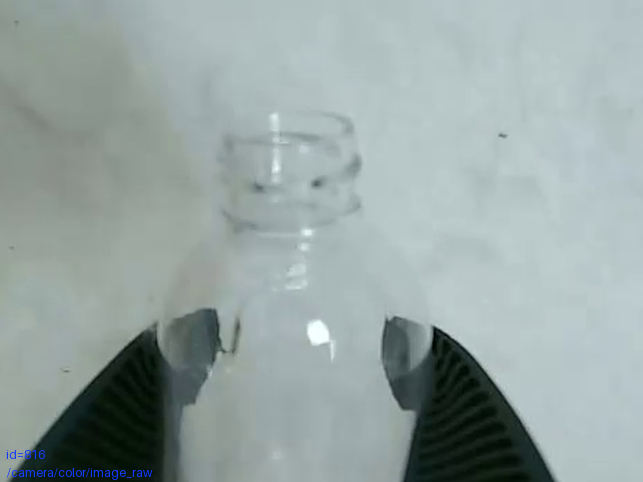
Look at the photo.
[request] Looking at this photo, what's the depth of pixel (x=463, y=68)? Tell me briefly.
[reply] Maybe 0.176 m.
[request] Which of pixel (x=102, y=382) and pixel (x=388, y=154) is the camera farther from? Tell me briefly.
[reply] That would be pixel (x=388, y=154).
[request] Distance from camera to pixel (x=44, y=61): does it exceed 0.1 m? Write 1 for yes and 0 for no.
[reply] 1
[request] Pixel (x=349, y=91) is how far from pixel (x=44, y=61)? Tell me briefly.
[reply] About 0.086 m.
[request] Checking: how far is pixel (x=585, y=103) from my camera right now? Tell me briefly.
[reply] 0.179 m from the camera.
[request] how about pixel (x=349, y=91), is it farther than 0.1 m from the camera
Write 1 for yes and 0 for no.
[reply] 1
